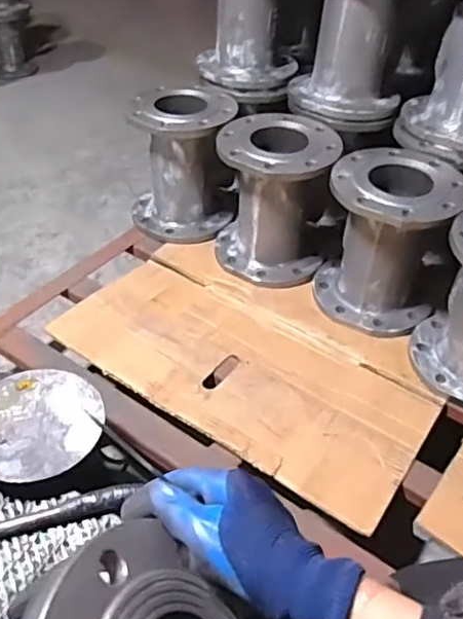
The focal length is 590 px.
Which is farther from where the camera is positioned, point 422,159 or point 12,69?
point 12,69

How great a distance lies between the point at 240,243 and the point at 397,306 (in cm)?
32.2

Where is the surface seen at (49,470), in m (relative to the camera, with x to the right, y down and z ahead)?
(-0.208, 0.184, 0.674)

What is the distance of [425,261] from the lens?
1172mm

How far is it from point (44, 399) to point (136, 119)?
0.541 meters

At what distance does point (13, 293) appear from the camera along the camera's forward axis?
4.136 feet

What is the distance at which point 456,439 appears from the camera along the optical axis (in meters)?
0.871

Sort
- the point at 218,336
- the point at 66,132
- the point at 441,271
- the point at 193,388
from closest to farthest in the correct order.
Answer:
the point at 193,388, the point at 218,336, the point at 441,271, the point at 66,132

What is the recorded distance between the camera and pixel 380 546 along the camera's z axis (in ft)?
2.402

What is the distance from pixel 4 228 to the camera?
1.420 meters

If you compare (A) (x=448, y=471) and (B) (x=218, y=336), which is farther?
(B) (x=218, y=336)

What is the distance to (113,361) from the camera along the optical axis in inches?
36.65

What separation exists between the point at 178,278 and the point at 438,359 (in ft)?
1.579

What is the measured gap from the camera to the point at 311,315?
3.453ft

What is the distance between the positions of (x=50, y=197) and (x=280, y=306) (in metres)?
0.781

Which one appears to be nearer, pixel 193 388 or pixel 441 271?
pixel 193 388

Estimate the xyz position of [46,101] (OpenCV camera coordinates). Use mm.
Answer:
(-637, -717, 2004)

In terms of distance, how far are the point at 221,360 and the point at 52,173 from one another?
3.123 ft

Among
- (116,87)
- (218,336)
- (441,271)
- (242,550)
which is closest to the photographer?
(242,550)

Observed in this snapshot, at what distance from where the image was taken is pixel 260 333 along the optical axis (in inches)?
39.91

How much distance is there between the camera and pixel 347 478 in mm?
799

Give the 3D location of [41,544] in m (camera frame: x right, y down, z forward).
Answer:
(-0.209, 0.258, 0.650)

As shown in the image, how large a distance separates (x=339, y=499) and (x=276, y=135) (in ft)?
1.993
